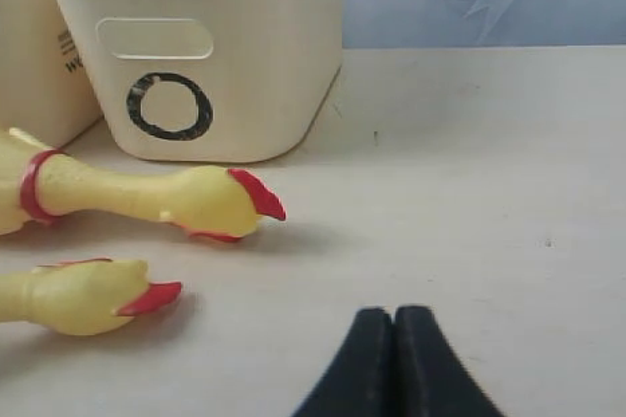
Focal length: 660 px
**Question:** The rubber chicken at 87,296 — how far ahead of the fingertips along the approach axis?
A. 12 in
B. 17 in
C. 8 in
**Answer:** C. 8 in

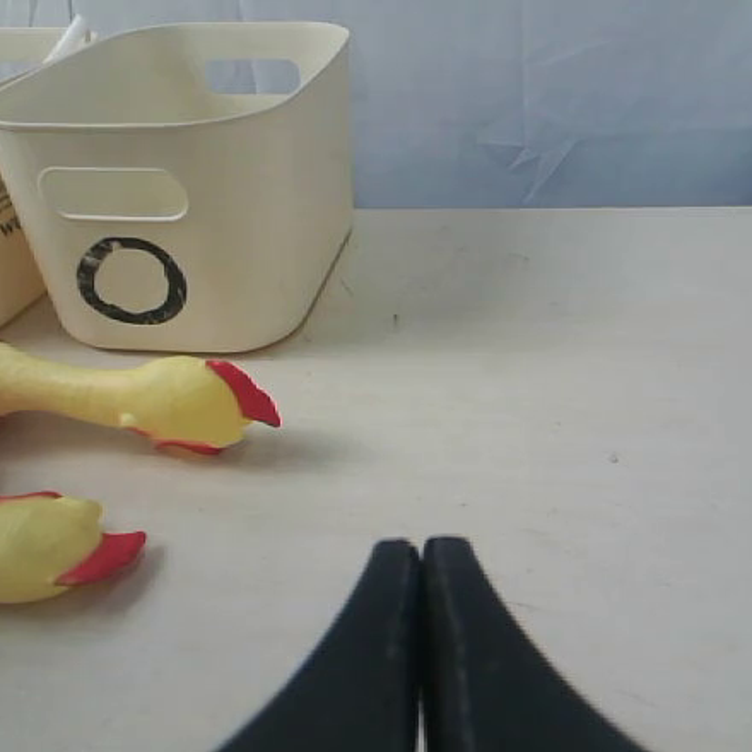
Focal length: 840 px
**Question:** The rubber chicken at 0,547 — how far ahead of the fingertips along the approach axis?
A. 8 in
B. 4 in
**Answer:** A. 8 in

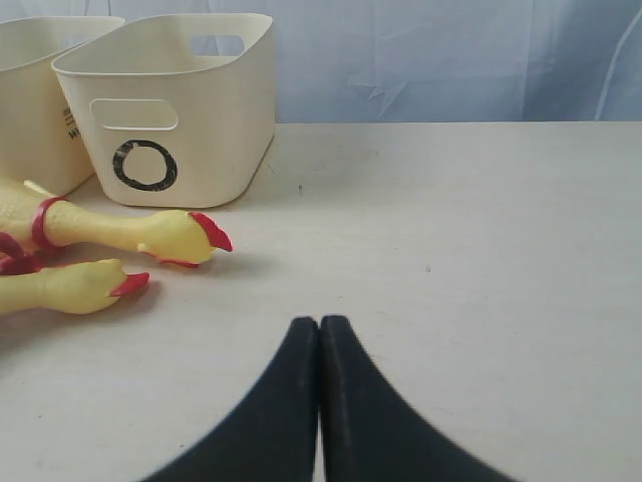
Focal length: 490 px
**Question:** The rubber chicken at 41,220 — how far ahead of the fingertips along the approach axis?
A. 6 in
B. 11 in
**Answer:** B. 11 in

